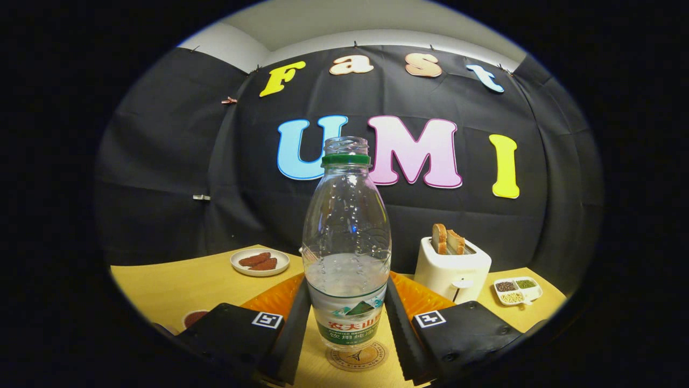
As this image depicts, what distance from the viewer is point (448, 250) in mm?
330

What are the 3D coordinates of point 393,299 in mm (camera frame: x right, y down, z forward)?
(28, 72, 93)

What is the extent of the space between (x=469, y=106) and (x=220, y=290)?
1.10 meters

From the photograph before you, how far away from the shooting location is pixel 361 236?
97mm

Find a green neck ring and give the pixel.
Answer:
(346,159)

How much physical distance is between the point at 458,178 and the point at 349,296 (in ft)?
1.96

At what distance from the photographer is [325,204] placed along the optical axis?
0.331ft

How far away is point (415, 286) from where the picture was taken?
0.11m

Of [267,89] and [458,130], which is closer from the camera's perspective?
[458,130]

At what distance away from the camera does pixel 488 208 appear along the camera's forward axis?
494 mm

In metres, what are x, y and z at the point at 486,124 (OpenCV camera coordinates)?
(0.569, -0.365, 0.493)

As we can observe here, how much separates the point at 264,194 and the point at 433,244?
2.338 ft

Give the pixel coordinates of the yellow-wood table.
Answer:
[188, 285]

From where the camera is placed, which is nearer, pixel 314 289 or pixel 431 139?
pixel 314 289

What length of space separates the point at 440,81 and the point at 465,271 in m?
0.87

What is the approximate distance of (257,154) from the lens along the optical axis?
2.498ft

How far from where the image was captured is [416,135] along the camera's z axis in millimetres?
570

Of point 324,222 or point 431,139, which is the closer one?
point 324,222

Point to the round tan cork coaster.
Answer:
(357, 357)

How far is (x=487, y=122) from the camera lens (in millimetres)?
491
